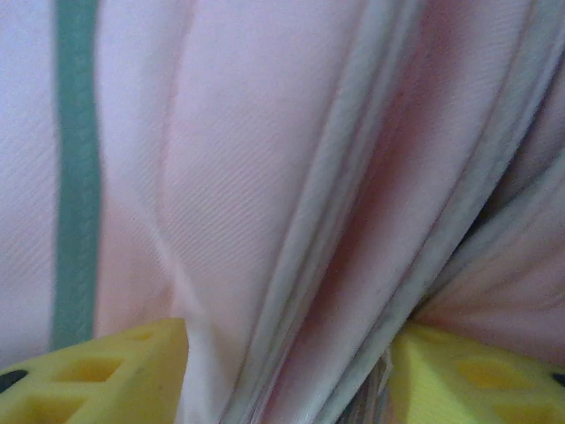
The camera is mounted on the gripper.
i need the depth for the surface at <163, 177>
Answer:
around 8.7 cm
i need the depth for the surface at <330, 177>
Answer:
around 7.2 cm
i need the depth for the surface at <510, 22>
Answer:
around 6.1 cm
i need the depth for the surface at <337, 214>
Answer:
around 7.7 cm
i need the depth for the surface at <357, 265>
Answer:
around 8.0 cm
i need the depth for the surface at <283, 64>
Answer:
around 7.0 cm
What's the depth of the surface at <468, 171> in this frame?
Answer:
around 6.9 cm
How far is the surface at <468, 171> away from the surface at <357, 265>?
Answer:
around 3.1 cm
